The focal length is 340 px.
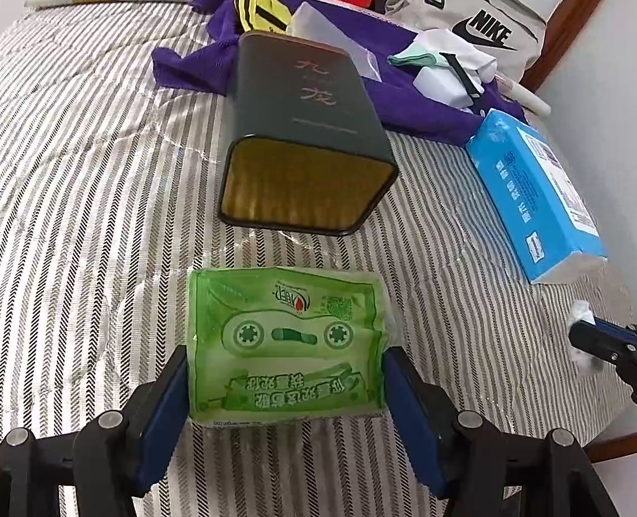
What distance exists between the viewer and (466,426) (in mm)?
73

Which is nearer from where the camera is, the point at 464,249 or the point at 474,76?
the point at 464,249

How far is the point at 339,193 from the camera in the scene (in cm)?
16.6

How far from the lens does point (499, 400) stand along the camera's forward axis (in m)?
0.18

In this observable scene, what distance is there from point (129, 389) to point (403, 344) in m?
0.14

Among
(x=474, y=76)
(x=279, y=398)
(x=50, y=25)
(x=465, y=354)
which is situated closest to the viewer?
(x=279, y=398)

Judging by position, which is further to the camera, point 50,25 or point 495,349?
point 50,25

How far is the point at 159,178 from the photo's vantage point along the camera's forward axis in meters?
0.18

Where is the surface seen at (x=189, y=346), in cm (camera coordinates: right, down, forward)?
(-4.1, 2.8, 10.1)

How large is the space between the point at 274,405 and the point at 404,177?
0.673 feet

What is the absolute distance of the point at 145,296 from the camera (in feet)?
0.47

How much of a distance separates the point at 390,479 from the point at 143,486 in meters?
0.12

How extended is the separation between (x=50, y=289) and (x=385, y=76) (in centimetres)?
35.4

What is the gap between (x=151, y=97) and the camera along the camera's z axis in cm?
21.0

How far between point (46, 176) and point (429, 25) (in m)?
0.54

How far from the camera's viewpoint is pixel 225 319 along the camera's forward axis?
0.343ft

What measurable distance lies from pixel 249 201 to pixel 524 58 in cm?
62.6

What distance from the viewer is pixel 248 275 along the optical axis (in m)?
0.11

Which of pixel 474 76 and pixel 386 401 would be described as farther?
pixel 474 76

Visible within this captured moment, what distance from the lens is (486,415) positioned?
0.17 m

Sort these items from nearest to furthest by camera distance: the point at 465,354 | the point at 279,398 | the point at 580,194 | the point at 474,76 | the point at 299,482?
the point at 279,398 → the point at 299,482 → the point at 465,354 → the point at 474,76 → the point at 580,194

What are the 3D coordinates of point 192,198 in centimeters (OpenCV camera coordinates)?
(-6.9, -3.3, 17.7)

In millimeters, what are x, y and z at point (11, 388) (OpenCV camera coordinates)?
(-133, 57, 96)
